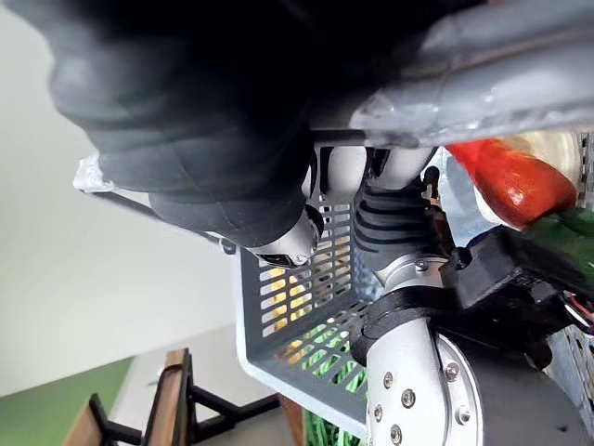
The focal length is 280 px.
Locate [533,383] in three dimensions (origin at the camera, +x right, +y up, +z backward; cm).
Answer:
(10.5, -6.5, -11.8)

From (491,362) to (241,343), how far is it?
0.261m

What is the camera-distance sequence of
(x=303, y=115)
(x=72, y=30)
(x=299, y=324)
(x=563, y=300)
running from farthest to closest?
(x=299, y=324) > (x=563, y=300) > (x=303, y=115) > (x=72, y=30)

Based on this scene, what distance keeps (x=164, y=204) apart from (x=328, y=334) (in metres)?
0.330

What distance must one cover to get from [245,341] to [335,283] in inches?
5.68

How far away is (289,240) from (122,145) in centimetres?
5.8

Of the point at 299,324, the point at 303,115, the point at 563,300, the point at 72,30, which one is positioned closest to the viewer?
the point at 72,30

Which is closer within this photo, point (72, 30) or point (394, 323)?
point (72, 30)

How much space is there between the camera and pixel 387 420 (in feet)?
0.365

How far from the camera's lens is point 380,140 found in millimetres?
72

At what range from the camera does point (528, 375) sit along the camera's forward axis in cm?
11.9

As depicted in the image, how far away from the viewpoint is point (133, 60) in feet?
0.133

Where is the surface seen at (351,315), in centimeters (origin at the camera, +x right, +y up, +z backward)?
(8.4, -11.2, -37.9)

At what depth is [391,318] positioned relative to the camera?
13.2cm

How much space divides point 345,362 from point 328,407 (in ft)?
0.222

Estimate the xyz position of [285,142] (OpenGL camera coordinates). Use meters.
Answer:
(-0.001, 0.021, -0.064)

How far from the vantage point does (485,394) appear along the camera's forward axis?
0.102 m

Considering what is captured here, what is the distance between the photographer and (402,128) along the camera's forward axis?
67 mm

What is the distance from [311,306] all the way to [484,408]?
0.930 feet

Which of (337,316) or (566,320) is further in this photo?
(337,316)

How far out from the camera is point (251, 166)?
6.2 centimetres

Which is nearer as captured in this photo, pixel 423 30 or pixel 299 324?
pixel 423 30

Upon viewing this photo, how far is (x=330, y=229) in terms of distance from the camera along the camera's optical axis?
37.7 cm
